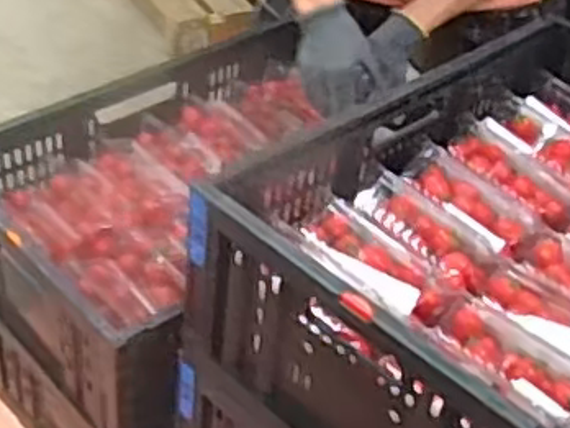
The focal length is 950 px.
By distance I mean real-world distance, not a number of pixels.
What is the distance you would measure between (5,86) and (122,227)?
1.389 metres

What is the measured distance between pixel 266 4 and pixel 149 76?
0.805ft

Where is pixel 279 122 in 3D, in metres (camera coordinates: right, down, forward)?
(-0.008, -0.143, 1.486)

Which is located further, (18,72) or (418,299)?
(18,72)

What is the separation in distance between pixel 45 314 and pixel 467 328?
21.25 inches

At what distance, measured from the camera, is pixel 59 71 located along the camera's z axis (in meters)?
2.536

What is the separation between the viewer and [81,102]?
4.475 ft

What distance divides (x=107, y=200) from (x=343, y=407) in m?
0.543

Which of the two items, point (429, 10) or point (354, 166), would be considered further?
point (429, 10)

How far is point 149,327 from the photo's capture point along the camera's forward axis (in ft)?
3.344

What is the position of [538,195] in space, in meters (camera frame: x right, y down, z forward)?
(0.292, -0.021, 1.082)

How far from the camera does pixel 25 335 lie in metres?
1.266

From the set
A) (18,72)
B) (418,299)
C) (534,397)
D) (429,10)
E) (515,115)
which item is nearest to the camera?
(534,397)

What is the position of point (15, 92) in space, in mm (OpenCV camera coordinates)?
(-689, -312, 2483)

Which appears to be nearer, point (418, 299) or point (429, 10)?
point (418, 299)

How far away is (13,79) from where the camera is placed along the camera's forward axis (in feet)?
8.249

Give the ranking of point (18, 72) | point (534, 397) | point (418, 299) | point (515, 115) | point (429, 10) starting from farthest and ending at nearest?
point (18, 72) > point (429, 10) > point (515, 115) > point (418, 299) > point (534, 397)

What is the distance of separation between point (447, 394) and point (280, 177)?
0.293m

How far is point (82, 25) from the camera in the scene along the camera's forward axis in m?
2.698

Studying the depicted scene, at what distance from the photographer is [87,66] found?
2542mm

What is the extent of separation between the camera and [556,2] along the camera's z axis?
1540 millimetres

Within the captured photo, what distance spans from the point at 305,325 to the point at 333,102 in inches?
18.46

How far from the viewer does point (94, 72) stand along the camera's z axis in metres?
2.516
